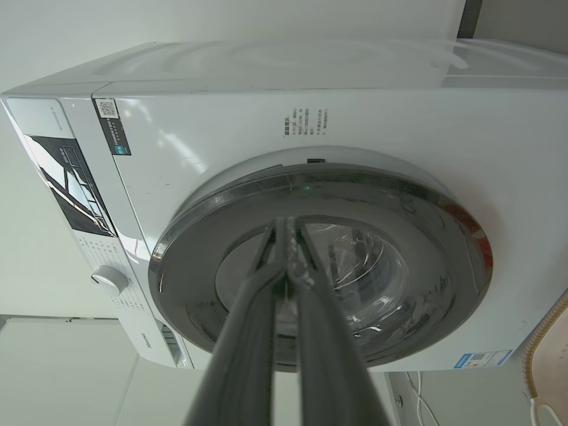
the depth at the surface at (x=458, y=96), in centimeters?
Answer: around 27.2 cm
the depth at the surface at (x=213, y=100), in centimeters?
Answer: around 28.6 cm
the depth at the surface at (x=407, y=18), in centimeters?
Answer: around 60.6 cm
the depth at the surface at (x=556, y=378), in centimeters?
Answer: around 41.3 cm
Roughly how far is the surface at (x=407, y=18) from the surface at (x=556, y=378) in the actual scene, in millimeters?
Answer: around 700 mm
